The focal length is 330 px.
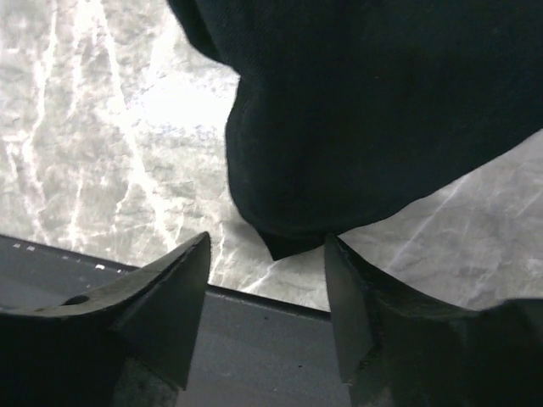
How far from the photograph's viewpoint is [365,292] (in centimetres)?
8.4

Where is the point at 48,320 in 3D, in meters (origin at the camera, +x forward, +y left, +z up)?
(0.046, 0.032, -0.017)

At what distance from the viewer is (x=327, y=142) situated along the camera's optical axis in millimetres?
116

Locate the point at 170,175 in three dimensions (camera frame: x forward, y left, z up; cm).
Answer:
(15.8, 5.1, 1.2)

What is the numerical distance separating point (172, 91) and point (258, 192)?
5.8 centimetres

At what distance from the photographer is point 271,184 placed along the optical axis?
12.1cm

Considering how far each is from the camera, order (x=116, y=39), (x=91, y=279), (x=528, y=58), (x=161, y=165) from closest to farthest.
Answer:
1. (x=528, y=58)
2. (x=116, y=39)
3. (x=161, y=165)
4. (x=91, y=279)

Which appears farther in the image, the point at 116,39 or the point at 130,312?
the point at 116,39

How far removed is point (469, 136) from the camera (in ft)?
0.367

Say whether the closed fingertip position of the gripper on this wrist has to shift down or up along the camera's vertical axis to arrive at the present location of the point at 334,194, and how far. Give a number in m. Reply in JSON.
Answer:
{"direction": "up", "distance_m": 0.021}

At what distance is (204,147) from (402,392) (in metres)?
0.117

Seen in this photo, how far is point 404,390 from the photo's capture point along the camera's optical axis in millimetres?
62

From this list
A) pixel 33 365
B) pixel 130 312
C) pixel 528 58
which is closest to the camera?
pixel 33 365

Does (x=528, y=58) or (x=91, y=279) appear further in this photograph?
(x=91, y=279)

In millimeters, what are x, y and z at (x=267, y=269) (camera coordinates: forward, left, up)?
(167, 5, -34)

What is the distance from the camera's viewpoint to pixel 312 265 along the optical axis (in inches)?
6.24

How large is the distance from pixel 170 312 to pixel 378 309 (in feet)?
0.193

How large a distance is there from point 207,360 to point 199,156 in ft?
0.440

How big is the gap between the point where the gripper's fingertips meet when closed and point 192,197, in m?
0.043

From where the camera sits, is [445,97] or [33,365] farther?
[445,97]

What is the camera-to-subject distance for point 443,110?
10.9 cm

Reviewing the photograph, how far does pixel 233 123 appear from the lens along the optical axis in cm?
13.3

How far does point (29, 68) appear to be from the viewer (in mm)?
154

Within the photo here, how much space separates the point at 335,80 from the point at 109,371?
0.309 ft

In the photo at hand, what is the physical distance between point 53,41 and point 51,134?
1.80 inches

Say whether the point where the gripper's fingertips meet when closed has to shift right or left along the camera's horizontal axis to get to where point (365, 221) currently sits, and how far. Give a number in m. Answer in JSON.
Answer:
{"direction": "right", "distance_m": 0.041}

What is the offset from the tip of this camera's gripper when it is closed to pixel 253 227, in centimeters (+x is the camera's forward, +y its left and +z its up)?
(0.8, 0.7, 0.6)
